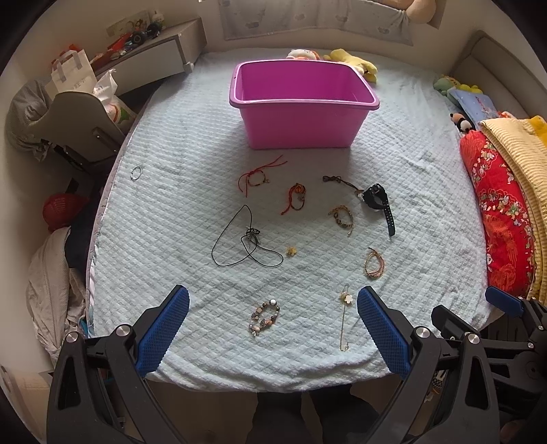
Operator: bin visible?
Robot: yes
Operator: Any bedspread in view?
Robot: yes
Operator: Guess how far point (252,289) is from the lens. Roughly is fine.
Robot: 429 mm
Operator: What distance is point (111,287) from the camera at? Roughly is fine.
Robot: 427 mm
